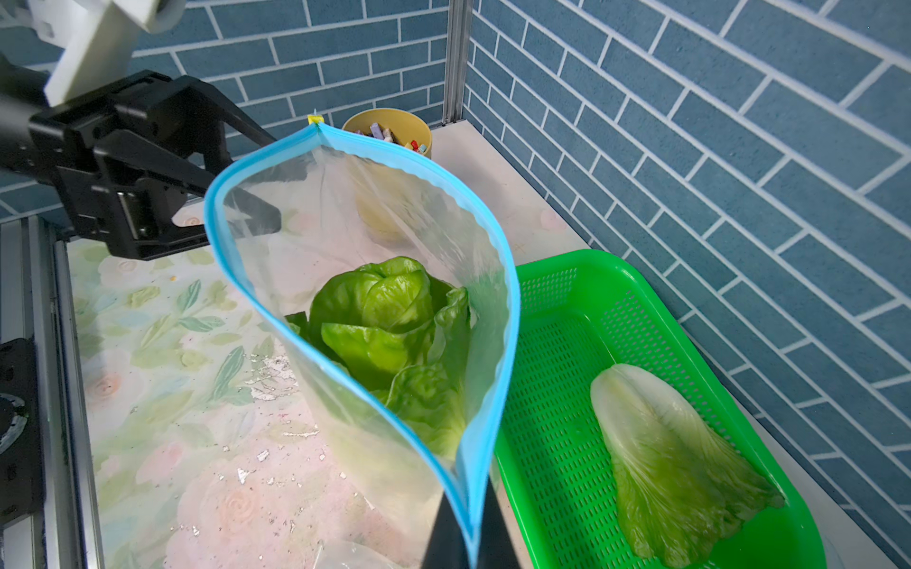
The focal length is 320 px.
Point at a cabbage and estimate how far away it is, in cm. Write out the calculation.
Position in the image: (691, 490)
Edge pixels: (618, 513), (706, 424)
Span in the image = sqrt((706 - 618)**2 + (513 - 424)**2) = 125 px
True span ~ 13.0 cm
Depth = focal length * true span / span in the image = 320 * 13.0 / 125 = 33.3 cm
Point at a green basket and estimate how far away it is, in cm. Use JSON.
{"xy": [596, 318], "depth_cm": 48.0}
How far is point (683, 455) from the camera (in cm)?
32.2
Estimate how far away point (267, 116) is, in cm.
55.5
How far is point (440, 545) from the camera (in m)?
0.065
